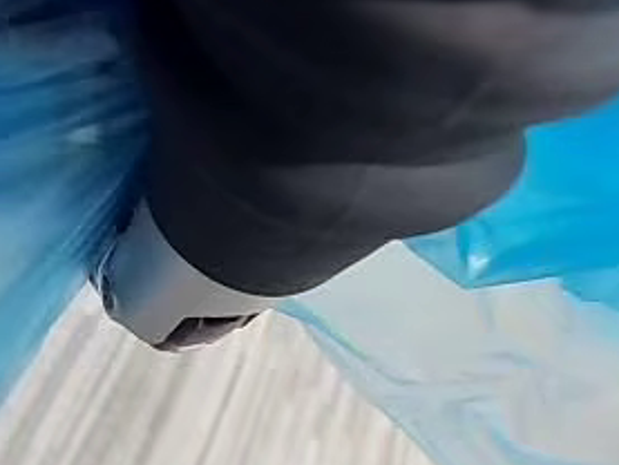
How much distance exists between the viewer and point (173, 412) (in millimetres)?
928

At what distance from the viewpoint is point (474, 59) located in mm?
74

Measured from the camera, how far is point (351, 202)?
0.302ft

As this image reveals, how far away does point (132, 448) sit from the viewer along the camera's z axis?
0.863m

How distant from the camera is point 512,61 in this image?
0.247 feet

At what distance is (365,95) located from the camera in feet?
0.253

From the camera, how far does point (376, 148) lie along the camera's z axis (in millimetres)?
86
